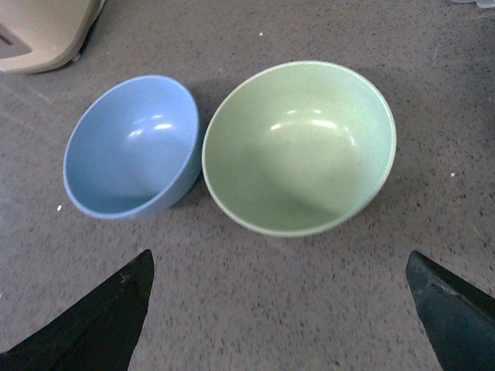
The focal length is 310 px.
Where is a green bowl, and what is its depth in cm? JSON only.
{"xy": [299, 144], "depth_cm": 26.9}
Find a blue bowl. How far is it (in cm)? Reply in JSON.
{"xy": [133, 156], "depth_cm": 31.2}
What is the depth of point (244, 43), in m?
0.335
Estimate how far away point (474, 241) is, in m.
0.208
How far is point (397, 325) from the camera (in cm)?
20.6
